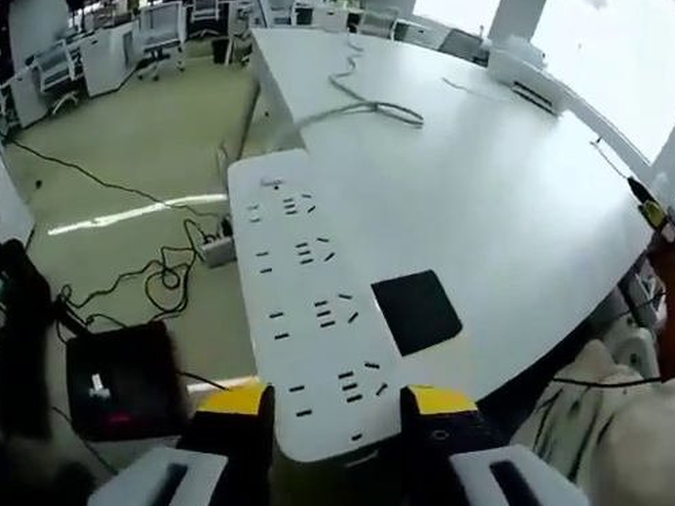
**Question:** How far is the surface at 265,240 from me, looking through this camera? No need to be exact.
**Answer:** Approx. 179 mm

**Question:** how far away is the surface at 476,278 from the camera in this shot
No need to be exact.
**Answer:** Approx. 205 mm

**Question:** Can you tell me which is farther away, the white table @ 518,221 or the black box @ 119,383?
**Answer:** The black box

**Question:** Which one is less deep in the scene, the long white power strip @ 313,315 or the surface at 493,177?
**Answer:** The long white power strip @ 313,315

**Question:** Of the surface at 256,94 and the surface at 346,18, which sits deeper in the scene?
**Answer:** The surface at 346,18

